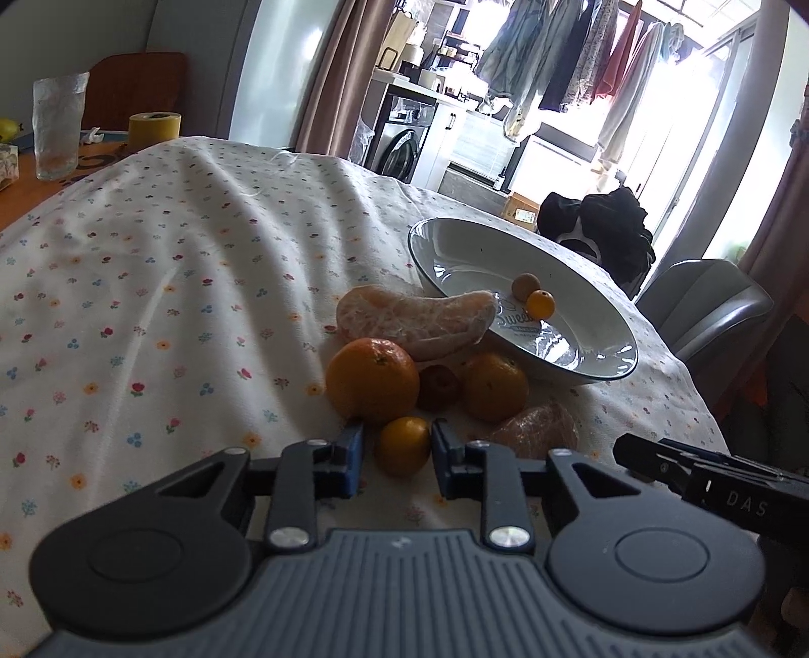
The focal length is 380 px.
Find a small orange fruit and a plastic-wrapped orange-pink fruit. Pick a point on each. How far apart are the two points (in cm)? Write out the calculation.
Small orange fruit: pixel (372, 378), depth ~ 15.5 cm
Plastic-wrapped orange-pink fruit: pixel (428, 327), depth ~ 19.1 cm
Difference in the image plane ~ 3.4 cm
Depth difference = 19.1 - 15.5 = 3.6 cm
Distance = sqrt(difference in the image plane**2 + depth difference**2) = sqrt(3.4**2 + 3.6**2) = 5.0 cm
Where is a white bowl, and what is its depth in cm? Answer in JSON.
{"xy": [585, 343], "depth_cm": 29.3}
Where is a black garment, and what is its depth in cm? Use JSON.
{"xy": [566, 67], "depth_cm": 147.1}
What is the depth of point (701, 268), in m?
0.838
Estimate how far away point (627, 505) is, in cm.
6.1
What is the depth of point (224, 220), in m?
0.275
